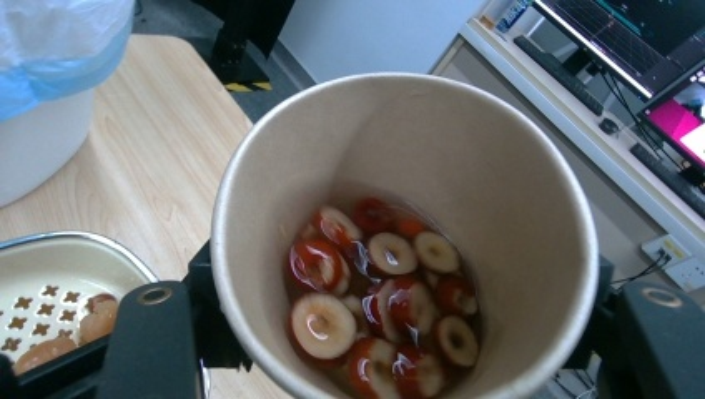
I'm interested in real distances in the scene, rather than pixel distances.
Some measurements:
**I want to know how far point (142,200) is from point (571,75).**
62.4 inches.

**what depth is point (381,60) at**
60.2 inches.

**Could you estimate how far point (424,143) is from the camera?**
4.2 inches.

**Which is farther from the spot the photo was taken from, point (210,175) or point (591,170)?**
Point (591,170).

**At what distance from the camera does point (571,75) appear?**
55.9 inches.

**Compare point (639,256) with point (142,200): which one is closer to the camera?**
Point (142,200).

